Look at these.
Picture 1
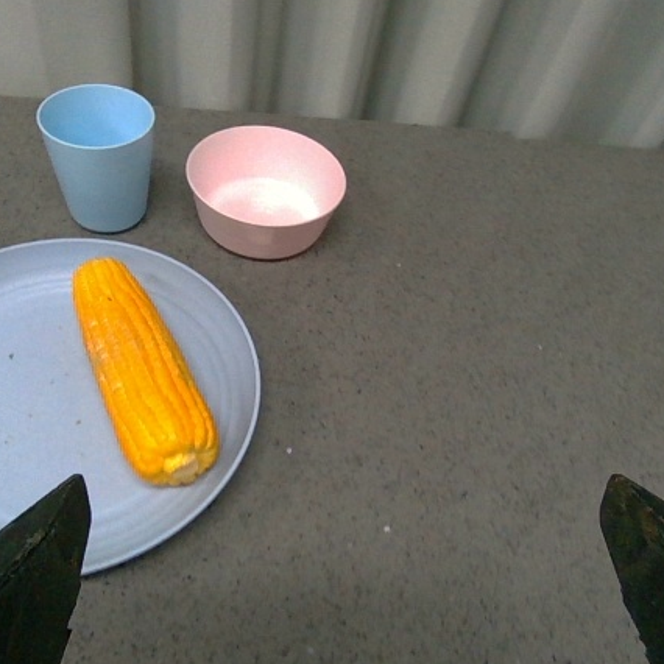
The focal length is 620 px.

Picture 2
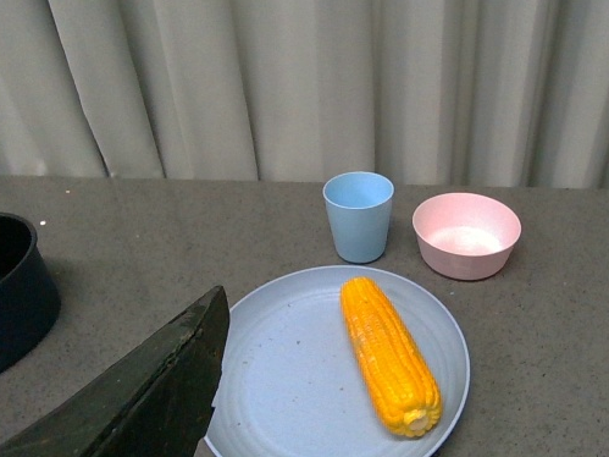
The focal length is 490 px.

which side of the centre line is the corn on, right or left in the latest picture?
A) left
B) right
B
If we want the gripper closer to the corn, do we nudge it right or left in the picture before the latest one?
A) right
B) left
B
